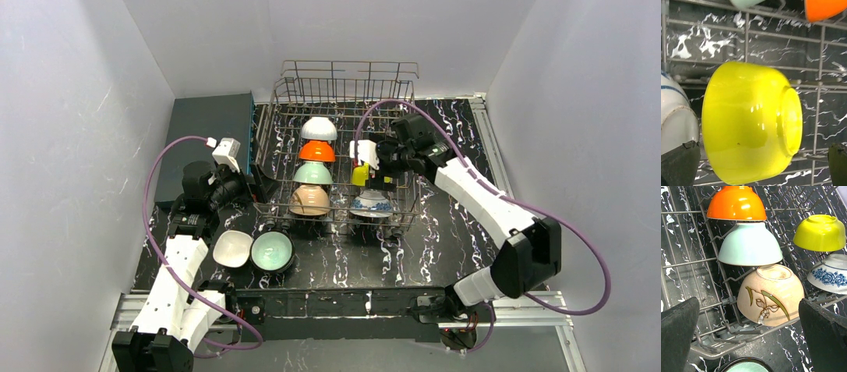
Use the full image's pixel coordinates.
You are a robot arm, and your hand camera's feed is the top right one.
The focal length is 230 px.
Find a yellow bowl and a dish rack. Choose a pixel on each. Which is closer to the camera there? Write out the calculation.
Yellow bowl: at (748, 128), depth ≈ 16.7 cm
Dish rack: at (822, 59), depth ≈ 36.0 cm
Comparison: 16.7 < 36.0
Closer to the camera: yellow bowl
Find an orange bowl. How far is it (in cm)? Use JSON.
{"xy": [827, 2], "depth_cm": 23.1}
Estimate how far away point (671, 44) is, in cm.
27.0
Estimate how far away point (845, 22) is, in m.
0.334
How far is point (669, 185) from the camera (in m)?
0.106
